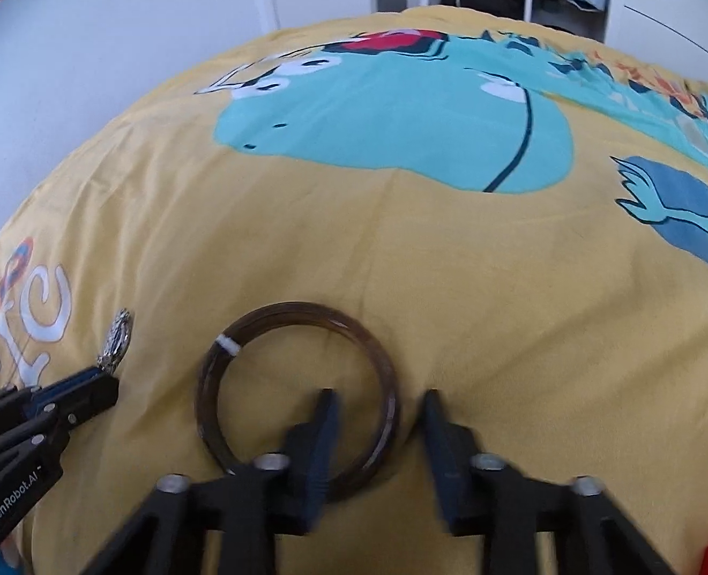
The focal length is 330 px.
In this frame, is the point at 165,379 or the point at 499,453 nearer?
the point at 499,453

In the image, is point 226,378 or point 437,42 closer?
point 226,378

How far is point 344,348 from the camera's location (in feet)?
0.389

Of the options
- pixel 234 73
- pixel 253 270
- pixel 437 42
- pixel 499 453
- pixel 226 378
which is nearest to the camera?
pixel 499 453

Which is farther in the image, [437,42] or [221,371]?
[437,42]

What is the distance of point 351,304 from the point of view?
0.127 meters

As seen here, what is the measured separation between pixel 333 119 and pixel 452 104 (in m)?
0.097

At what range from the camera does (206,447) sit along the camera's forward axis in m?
0.102

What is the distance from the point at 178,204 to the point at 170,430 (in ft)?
0.477

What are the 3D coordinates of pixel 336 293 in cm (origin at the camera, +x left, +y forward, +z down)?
(0.7, 13.0, 0.2)

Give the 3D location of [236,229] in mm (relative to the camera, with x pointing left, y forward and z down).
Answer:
(61, 163, -31)

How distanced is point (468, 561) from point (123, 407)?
152 millimetres

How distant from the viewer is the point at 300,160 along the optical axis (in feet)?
0.637

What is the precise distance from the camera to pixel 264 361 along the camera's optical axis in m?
0.119

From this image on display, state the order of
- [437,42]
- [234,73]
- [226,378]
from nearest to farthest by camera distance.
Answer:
[226,378] < [437,42] < [234,73]

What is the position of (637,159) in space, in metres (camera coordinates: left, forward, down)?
(-0.216, 0.172, -0.108)

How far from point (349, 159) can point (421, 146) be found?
4.6cm

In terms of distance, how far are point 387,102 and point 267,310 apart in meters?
0.205

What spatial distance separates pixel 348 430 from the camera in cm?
10.1

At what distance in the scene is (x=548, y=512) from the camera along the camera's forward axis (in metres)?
0.054

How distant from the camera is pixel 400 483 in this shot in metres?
0.090

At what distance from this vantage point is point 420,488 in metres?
0.088

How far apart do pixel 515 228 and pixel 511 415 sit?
0.288 ft
